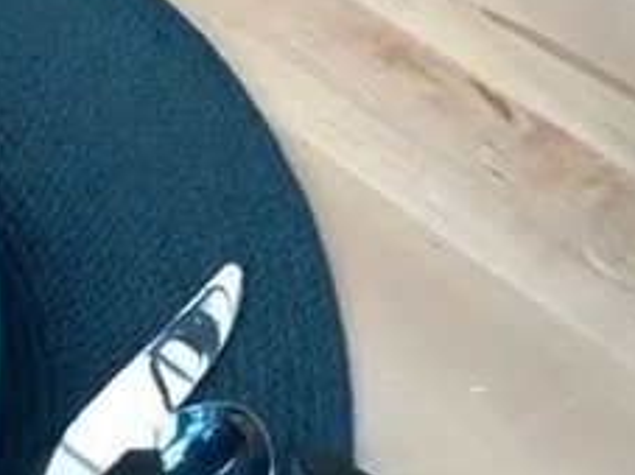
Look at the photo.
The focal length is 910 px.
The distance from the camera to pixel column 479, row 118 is 10.8 inches.
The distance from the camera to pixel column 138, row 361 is 9.9 inches.
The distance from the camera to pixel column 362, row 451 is 9.7 inches.
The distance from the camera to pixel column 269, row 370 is 9.9 inches.
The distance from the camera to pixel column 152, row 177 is 10.6 inches.
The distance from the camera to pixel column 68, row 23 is 11.2 inches.
